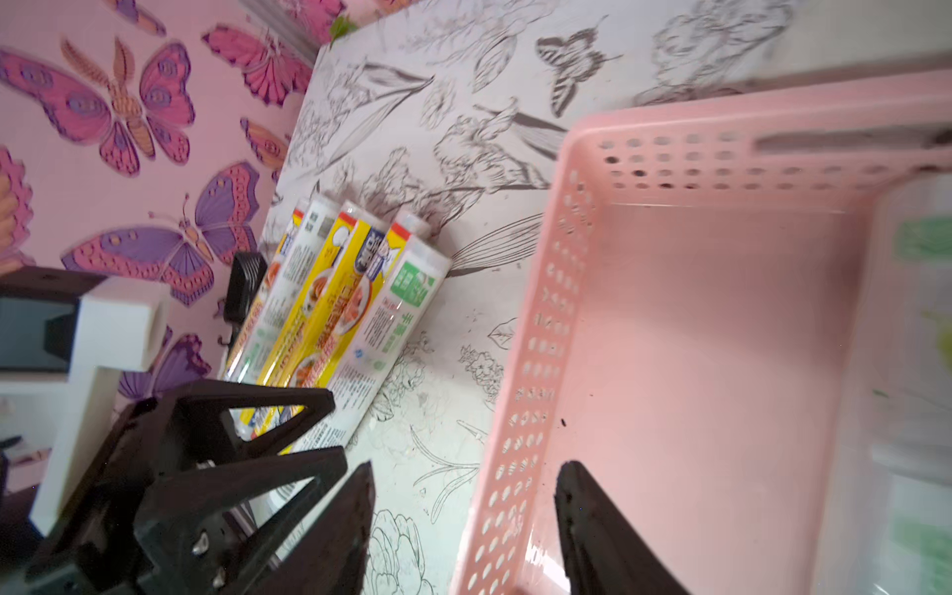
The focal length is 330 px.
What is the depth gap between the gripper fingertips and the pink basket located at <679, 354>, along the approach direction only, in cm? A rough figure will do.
11 cm
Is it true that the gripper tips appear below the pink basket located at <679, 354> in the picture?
yes
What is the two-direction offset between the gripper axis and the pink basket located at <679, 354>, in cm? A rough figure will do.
14 cm right / 4 cm down
